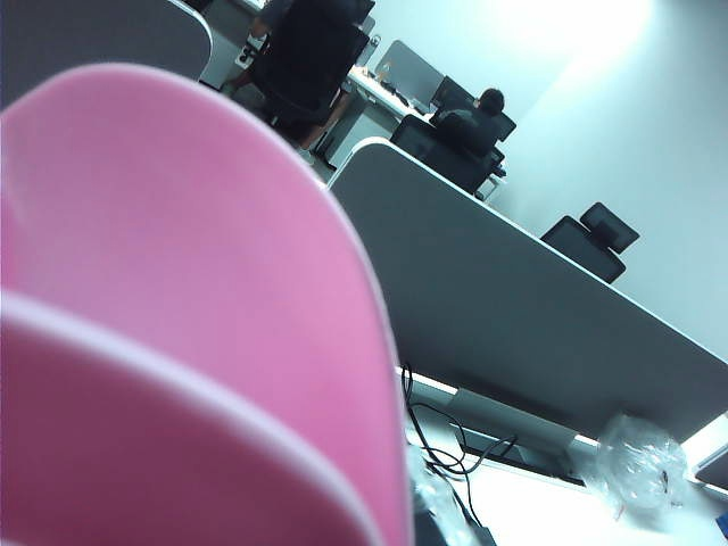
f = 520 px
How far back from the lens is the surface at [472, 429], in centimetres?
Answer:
Its depth is about 95.4 cm.
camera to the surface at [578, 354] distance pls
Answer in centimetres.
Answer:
About 99.3 cm.
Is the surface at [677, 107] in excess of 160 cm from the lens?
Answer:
yes
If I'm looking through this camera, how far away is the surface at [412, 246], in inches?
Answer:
It's about 29.8 in away.
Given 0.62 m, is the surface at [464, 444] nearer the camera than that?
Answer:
no
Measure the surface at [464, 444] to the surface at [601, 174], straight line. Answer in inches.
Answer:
It's about 118.1 in.
